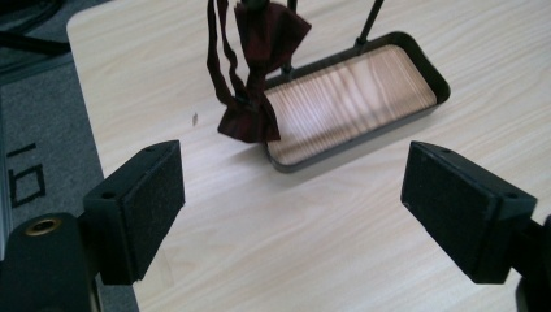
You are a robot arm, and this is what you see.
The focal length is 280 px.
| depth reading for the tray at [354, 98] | 313 millimetres |
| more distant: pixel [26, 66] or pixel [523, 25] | Pixel [26, 66] |
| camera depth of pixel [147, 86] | 336 millimetres |
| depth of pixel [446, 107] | 317 millimetres |
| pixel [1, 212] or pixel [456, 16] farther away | Pixel [1, 212] |
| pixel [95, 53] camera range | 356 millimetres |
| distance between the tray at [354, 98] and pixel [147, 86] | 242 millimetres |
